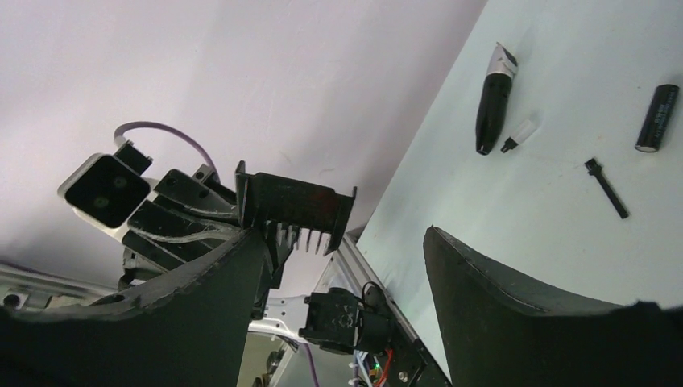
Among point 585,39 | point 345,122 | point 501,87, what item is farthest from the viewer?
point 345,122

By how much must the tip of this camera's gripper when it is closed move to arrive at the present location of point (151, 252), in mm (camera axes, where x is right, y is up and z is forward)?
(-128, -21, 79)

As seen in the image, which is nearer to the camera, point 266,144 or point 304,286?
point 266,144

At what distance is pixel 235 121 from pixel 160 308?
0.677 m

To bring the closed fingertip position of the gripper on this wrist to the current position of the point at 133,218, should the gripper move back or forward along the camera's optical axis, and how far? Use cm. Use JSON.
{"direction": "forward", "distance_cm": 7.7}

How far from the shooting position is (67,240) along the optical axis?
0.689 metres

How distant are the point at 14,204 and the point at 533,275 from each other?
0.874m

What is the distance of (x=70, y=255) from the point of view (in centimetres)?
70.0

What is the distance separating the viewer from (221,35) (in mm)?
639

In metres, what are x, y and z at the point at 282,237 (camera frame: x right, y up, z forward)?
(-0.031, -0.021, 0.172)

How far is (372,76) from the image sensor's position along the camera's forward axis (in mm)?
738

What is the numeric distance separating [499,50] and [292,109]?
1.301 ft

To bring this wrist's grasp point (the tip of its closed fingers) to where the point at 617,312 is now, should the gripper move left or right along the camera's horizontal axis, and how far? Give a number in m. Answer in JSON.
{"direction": "right", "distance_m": 0.036}

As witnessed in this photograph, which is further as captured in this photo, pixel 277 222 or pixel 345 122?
pixel 345 122

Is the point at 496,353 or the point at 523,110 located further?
the point at 523,110

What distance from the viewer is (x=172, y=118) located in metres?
0.664

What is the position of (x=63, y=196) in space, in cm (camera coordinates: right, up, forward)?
(-18.5, -0.1, 22.5)

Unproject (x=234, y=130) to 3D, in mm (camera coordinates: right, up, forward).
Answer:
(-222, 131, 701)

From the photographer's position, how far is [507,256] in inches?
17.10

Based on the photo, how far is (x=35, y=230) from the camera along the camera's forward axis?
0.667m

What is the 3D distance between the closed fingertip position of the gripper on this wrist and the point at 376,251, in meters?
0.564

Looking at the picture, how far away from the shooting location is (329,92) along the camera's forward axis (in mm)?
727

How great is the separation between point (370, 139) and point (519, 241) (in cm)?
43.2

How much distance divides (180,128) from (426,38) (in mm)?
543

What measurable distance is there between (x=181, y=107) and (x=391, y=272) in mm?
504

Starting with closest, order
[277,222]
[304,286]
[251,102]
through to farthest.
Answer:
[277,222] → [251,102] → [304,286]

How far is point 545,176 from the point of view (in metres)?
0.430
